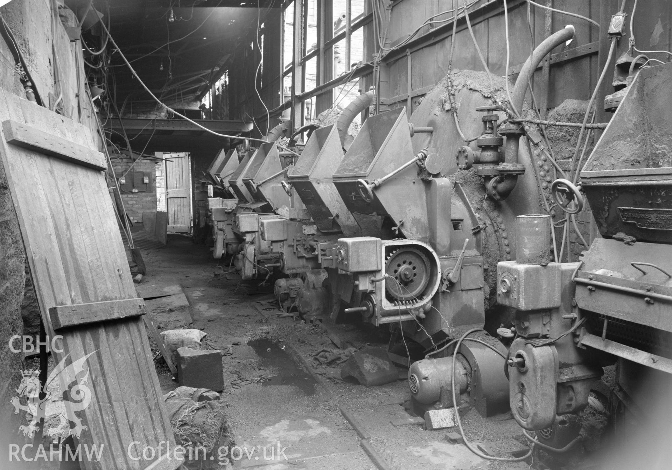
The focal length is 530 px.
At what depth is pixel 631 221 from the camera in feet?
9.48

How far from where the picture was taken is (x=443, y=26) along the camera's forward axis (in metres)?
6.96

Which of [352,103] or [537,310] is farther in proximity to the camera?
[352,103]

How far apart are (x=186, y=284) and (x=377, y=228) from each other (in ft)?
19.4

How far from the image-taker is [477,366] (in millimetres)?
4102

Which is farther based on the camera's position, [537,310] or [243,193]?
[243,193]

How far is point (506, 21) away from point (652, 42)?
159 cm

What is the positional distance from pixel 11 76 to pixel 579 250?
461 cm

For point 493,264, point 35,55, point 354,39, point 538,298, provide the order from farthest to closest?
point 354,39
point 493,264
point 35,55
point 538,298

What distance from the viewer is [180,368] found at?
4617 mm

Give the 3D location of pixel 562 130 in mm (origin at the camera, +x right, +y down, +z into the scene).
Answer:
(2104, -966, 4910)

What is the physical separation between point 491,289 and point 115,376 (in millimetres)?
3653

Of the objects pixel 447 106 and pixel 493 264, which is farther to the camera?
pixel 447 106

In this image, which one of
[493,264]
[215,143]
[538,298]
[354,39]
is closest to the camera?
[538,298]

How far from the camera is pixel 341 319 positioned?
678 cm

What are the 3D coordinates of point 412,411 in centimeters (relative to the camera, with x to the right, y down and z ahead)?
(63, 145, 435)

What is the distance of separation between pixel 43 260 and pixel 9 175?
41 centimetres

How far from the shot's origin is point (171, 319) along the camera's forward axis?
7.14m

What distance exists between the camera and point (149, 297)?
8.26 meters

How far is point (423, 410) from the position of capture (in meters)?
4.28

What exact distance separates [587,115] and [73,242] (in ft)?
13.4

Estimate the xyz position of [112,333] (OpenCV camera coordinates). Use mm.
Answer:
(-1153, 508, 2729)

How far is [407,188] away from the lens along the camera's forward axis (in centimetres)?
476
